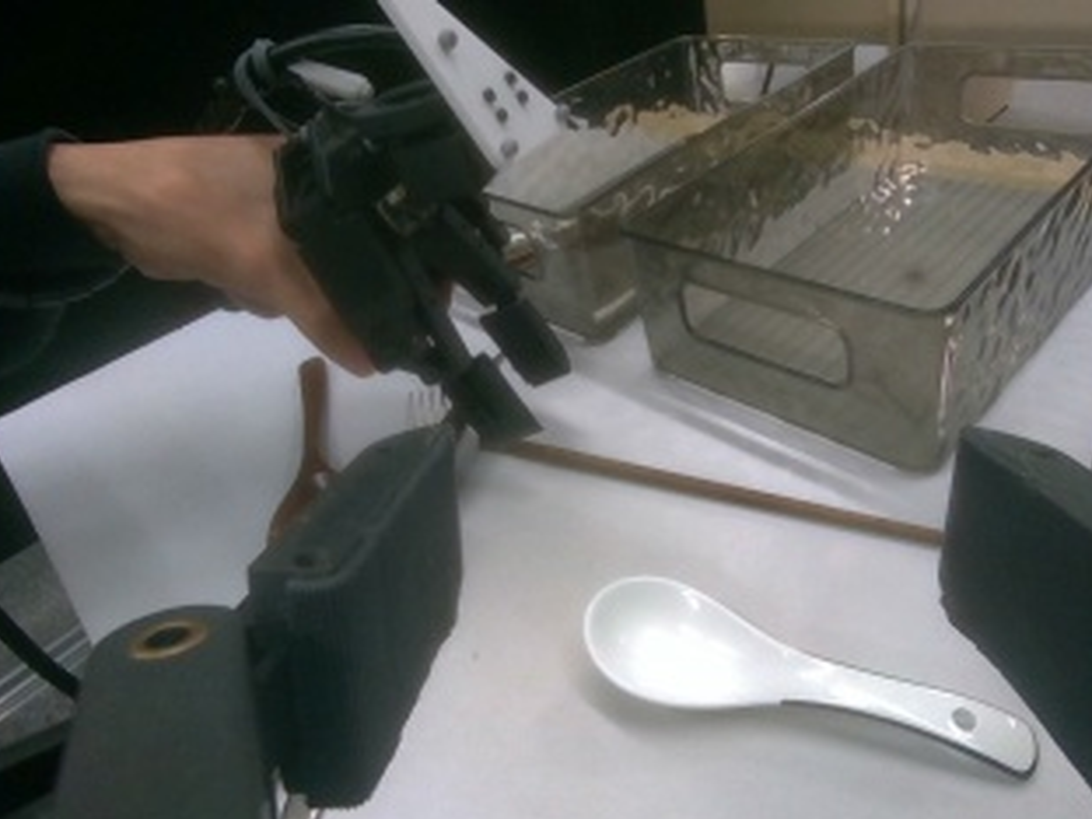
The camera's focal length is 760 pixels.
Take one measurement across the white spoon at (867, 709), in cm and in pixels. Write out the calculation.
Real size ≈ 13.5 cm
Opposite edges: (585, 615), (1033, 765)
Size in the image = √((1033 − 585)² + (765 − 615)²) = 472 px
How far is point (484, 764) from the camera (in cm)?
24.1
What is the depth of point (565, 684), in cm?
25.8
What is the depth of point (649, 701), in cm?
24.7
